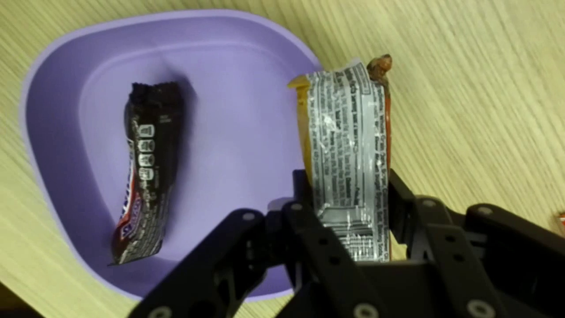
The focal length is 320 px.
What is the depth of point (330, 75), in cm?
14.5
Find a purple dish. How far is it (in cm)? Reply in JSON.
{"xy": [239, 132], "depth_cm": 21.1}
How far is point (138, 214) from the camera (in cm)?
20.2
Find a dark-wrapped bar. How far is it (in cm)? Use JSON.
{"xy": [152, 172], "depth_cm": 18.7}
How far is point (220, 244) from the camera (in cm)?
10.3
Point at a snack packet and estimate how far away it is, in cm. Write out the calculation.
Pixel: (344, 132)
Edge pixels: (303, 158), (390, 158)
Size in the image = 390 - 303 = 87 px
True size: about 3.8 cm
Distance from the camera = focal length * true size / size in the image = 320 * 3.8 / 87 = 14.0 cm
